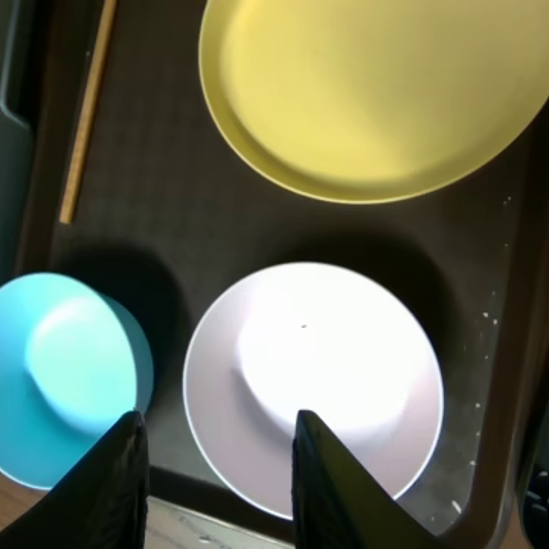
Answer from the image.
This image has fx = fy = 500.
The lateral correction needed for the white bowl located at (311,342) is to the right.
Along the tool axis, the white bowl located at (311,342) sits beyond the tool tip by 0.16 m.
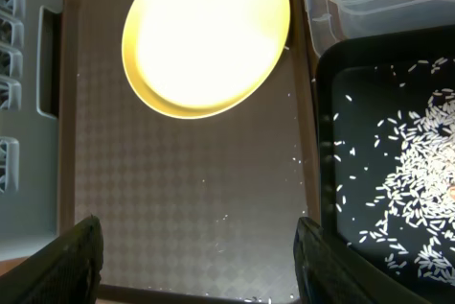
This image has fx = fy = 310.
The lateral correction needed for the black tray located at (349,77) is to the right.
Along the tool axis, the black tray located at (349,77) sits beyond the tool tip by 0.19 m.
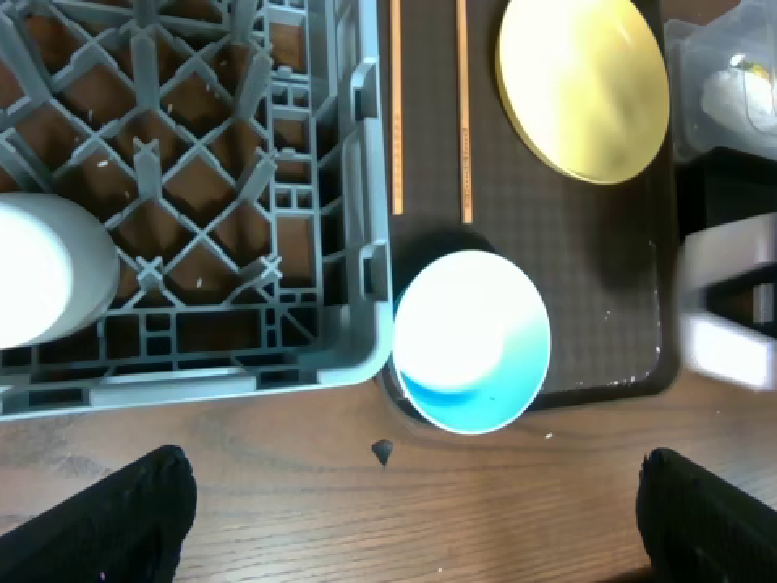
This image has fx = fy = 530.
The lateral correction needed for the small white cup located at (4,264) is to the left.
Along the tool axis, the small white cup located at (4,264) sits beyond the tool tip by 0.11 m.
